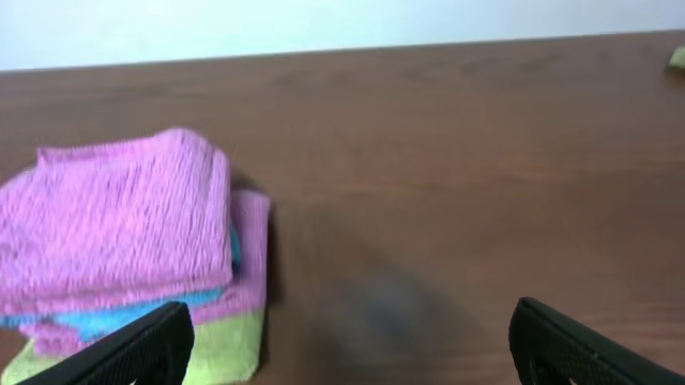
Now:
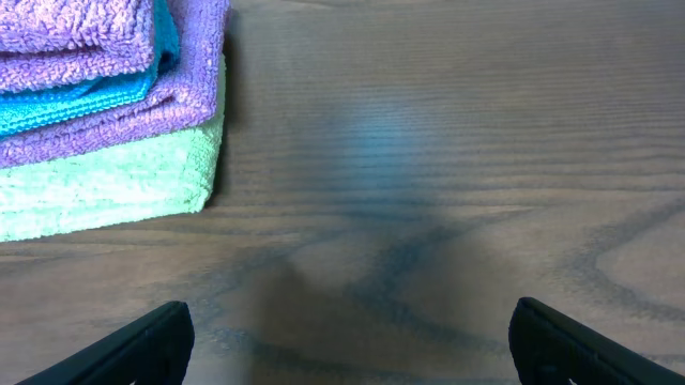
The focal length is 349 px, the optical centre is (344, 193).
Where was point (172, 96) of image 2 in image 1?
[235, 293]
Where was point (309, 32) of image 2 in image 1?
[328, 220]
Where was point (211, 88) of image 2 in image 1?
[262, 284]
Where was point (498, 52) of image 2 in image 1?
[472, 233]
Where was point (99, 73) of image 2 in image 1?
[195, 289]
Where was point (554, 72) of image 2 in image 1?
[517, 247]
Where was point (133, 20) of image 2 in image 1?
[222, 257]
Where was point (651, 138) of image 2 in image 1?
[599, 303]
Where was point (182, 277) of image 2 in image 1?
out of view
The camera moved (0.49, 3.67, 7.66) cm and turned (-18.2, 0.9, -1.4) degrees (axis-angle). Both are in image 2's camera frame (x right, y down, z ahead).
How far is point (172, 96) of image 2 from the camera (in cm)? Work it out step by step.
Match in image 1: (235, 293)
Lens distortion: small
With the camera's turn undone = (235, 293) rotated by (18.2, -0.9, 1.4) degrees = (232, 177)
Shift in y = 177 − 96 = 81 px
Pixels from centre = 177 − 193 = -16 px
Depth = (focal length × move down − pixels from centre × move ahead) / shift = (349 × 3.67 − (-16) × 7.66) / 81 = (1280.83 − (-122.56)) / 81 = 1403.39 / 81 = 17.3 cm
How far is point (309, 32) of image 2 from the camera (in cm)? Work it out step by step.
Match in image 1: (328, 220)
Lens distortion: small
With the camera's turn undone = (328, 220) rotated by (18.2, -0.9, 1.4) degrees = (323, 107)
Shift in y = 107 − 32 = 75 px
Pixels from centre = 107 − 193 = -86 px
Depth = (focal length × move down − pixels from centre × move ahead) / shift = (349 × 3.67 − (-86) × 7.66) / 75 = (1280.83 − (-658.76)) / 75 = 1939.59 / 75 = 25.9 cm
